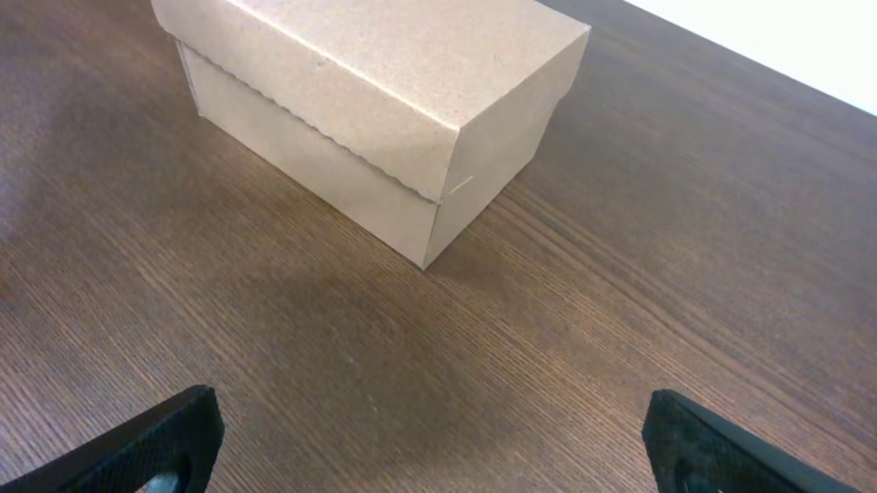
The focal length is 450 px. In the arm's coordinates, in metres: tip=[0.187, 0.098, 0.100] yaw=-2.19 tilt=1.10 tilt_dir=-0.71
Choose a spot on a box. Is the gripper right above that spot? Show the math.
Box: pixel (391, 95)
Going straight down, the gripper lands: below the image
Gap right in the image: about -0.016 m
Gap up in the image: about 0.128 m
Image right, in the arm's axes = (cos(yaw), sin(yaw)) = (cos(-2.19), sin(-2.19)) = (-0.580, -0.814)
Image up, in the arm's axes = (-sin(yaw), cos(yaw)) = (0.814, -0.580)
Move = gap right * image right + gap up * image up = -0.016 * (-0.580, -0.814) + 0.128 * (0.814, -0.580) = (0.113, -0.061) m
Goal = tip + move = (0.187, 0.098) + (0.113, -0.061) = (0.300, 0.037) m
Length of the move = sqrt(0.113^2 + (-0.061)^2) = 0.128 m
Lined up (within 0.02 m)? 0.128 >= 0.02, so no
